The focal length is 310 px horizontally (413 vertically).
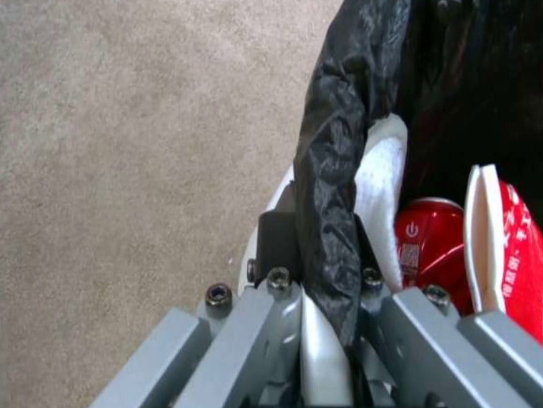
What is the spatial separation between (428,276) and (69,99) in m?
0.490

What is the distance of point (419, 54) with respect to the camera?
0.499ft

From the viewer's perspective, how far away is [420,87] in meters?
0.164

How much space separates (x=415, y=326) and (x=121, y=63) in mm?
543

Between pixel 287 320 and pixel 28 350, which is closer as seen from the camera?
pixel 287 320

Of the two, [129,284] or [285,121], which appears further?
[285,121]

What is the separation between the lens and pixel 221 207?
0.473 m

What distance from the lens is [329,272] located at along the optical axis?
0.087 m

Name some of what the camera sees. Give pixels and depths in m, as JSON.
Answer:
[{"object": "crushed red can", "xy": [429, 247], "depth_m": 0.183}]

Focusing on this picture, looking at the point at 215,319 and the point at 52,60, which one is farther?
the point at 52,60

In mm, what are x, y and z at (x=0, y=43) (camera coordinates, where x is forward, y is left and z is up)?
(442, 386, 172)

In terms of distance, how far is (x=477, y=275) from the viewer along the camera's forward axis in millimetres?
147

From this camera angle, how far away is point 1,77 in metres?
0.423

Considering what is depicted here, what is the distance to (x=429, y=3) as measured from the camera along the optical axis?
140mm

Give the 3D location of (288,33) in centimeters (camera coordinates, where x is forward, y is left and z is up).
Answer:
(69.3, -3.8, 29.0)

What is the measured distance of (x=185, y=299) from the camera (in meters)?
0.406

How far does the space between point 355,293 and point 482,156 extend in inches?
6.46

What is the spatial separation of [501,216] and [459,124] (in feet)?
0.203
